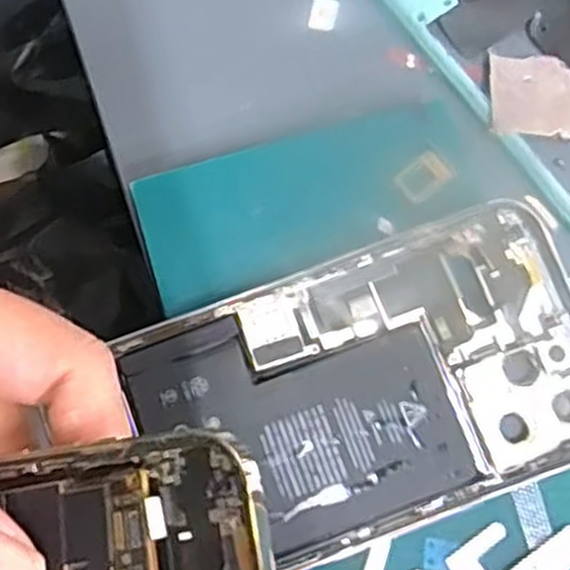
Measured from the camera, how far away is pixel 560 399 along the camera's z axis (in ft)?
0.834

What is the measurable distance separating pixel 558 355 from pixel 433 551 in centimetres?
6.9

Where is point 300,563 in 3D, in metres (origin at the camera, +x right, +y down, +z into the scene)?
(0.003, 0.077, 0.235)

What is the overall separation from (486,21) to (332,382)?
0.459 feet

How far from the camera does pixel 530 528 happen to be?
0.821 feet

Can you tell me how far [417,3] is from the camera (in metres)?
0.271

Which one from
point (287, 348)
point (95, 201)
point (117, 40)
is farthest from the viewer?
point (95, 201)

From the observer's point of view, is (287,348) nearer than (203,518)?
No

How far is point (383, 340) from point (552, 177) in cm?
8.7

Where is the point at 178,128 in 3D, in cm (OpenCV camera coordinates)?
(-3.7, -5.4, 26.3)

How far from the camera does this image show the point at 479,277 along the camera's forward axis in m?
0.250

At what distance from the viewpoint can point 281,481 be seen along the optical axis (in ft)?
0.771

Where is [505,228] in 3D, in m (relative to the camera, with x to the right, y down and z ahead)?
(0.067, -0.019, 0.250)

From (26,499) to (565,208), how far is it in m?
0.195

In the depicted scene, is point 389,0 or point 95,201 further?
point 95,201

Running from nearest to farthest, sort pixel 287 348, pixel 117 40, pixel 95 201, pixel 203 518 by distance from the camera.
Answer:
1. pixel 203 518
2. pixel 287 348
3. pixel 117 40
4. pixel 95 201

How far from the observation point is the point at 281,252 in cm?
24.5

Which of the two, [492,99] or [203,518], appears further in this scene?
[492,99]

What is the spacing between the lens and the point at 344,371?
0.786ft

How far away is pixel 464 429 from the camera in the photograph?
24.3 centimetres

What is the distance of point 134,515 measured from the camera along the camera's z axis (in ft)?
0.538

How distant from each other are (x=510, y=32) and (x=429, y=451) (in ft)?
0.483

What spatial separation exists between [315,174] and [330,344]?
0.177 ft
